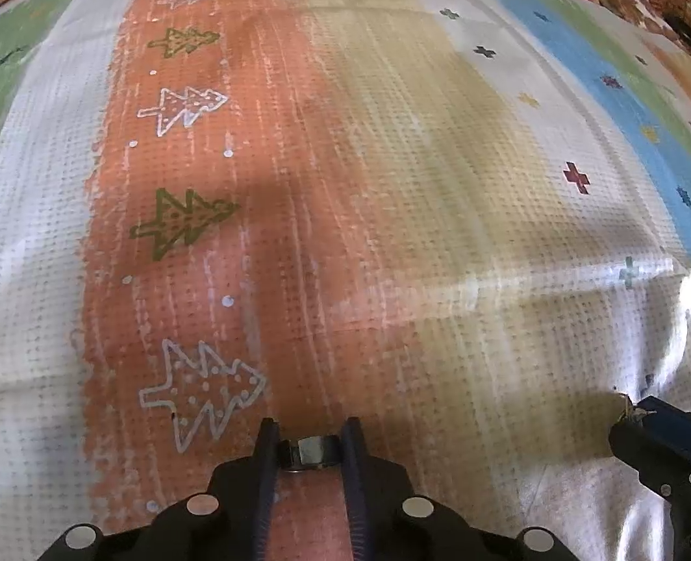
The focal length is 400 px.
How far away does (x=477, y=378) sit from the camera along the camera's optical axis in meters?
0.127

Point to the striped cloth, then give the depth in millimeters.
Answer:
(367,180), 156 millimeters

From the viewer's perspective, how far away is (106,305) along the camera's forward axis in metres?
0.118

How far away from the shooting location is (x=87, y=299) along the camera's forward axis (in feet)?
0.385

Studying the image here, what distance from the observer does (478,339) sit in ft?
0.437

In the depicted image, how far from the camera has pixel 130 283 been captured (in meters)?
0.123

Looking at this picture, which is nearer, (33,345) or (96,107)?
(33,345)

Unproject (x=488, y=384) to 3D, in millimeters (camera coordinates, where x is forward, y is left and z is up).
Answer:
(127, -50, -34)

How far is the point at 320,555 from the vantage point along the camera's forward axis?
0.096 metres

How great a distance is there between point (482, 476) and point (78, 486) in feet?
0.427

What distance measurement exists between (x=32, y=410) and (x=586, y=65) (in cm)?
42.5

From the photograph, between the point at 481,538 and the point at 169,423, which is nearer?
the point at 481,538

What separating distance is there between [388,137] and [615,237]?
0.393ft

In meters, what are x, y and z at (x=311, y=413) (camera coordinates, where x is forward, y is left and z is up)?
(0.117, 0.010, -0.041)

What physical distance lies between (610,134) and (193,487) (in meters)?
0.296

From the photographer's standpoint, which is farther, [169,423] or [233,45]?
[233,45]

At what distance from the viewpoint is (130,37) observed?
18.7 cm

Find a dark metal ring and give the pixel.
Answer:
(310,450)

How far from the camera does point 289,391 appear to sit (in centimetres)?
11.8
